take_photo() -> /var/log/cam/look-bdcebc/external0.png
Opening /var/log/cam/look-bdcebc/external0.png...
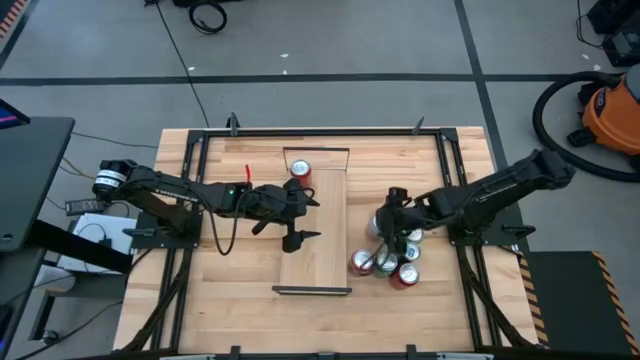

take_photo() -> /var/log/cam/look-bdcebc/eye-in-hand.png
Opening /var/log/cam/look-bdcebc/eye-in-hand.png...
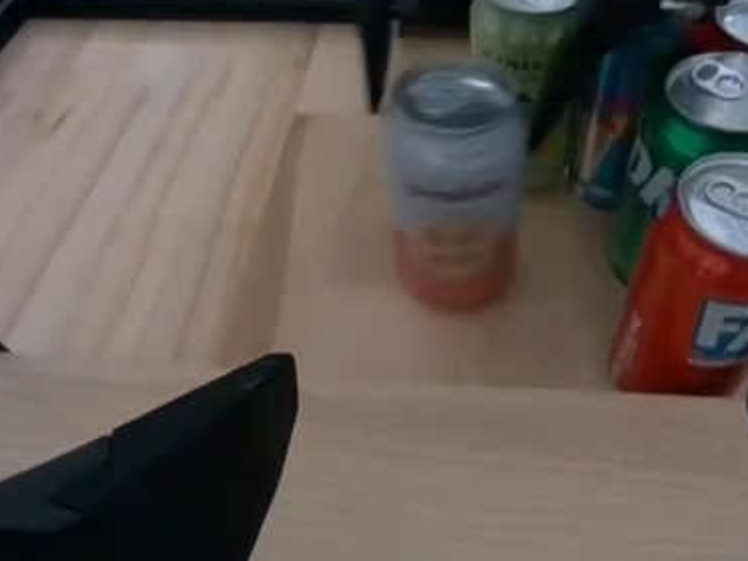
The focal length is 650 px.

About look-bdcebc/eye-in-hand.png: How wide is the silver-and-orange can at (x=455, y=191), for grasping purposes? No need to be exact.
~6 centimetres
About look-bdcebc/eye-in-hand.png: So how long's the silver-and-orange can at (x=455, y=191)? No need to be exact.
~13 centimetres
